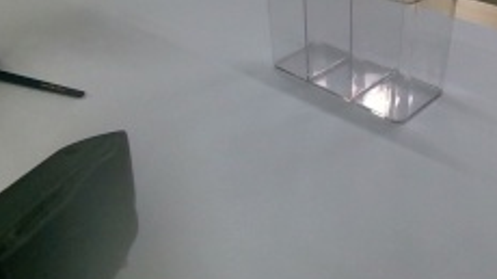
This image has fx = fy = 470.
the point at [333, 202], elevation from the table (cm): 0.0
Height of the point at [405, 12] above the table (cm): 8.0
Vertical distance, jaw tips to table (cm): 11.7
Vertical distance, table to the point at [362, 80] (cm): 2.4
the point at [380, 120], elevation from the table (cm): 0.0
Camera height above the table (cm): 18.7
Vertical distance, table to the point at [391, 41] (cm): 6.0
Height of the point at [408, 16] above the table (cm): 7.8
